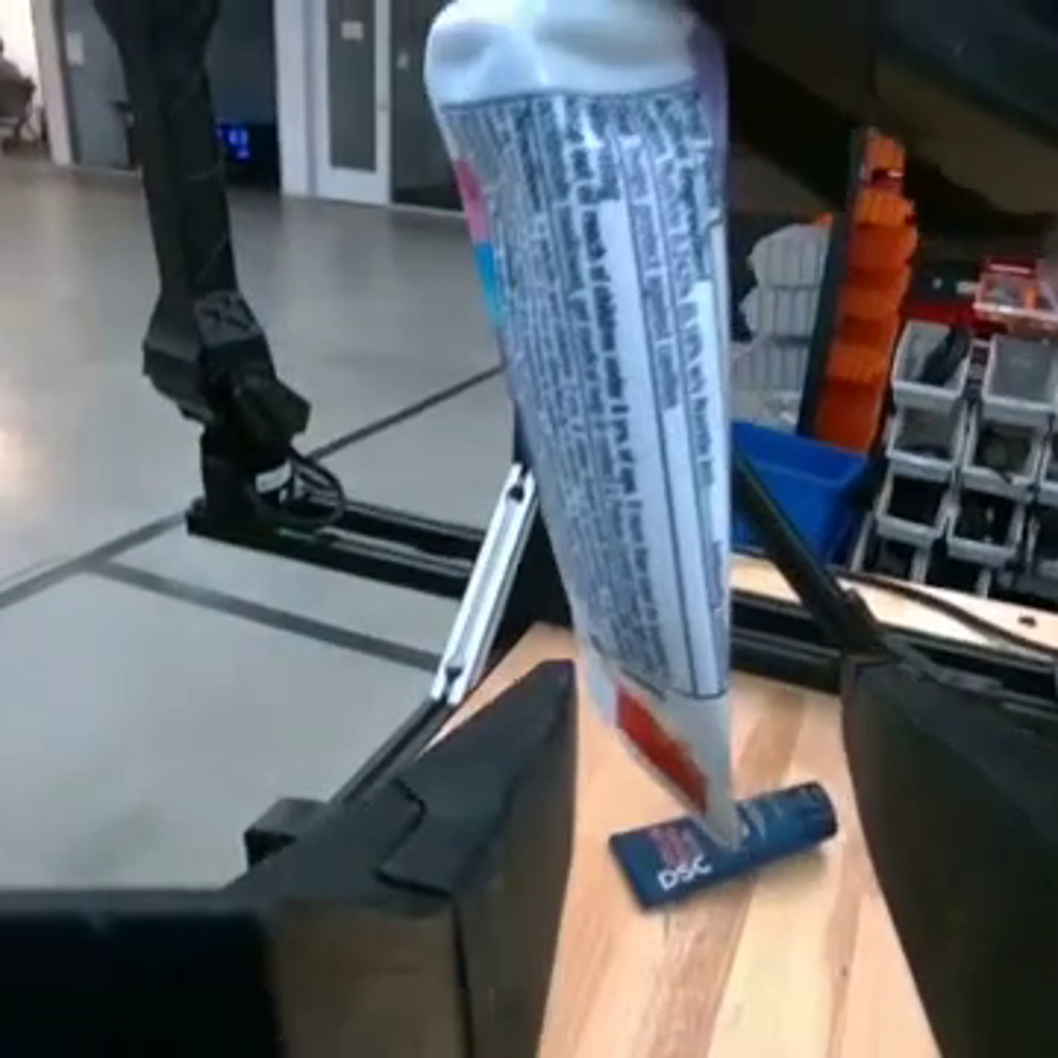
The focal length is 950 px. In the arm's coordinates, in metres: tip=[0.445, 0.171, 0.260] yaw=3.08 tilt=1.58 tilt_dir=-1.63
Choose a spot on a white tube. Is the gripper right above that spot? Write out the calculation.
White tube: pixel (574, 83)
Going straight down, the gripper lands at: (705, 696)
Error right in the image ≈ -0.018 m
Error up in the image ≈ -0.012 m (measured parallel to the ground, though from here the point appears above the landing spot)
Image right, in the arm's axes = (cos(yaw), sin(yaw)) = (cos(3.08), sin(3.08)) = (-0.998, 0.062)
Image up, in the arm's axes = (-sin(yaw), cos(yaw)) = (-0.062, -0.998)
Move = error right * image right + error up * image up = -0.018 * (-0.998, 0.062) + (-0.012) * (-0.062, -0.998) = (0.019, 0.011) m
New position = tip + move = (0.445, 0.171) + (0.019, 0.011) = (0.464, 0.182) m
Distance to move = sqrt(0.019^2 + 0.011^2) = 0.022 m
Lined up (within 0.02 m)? 0.022 >= 0.02, so no
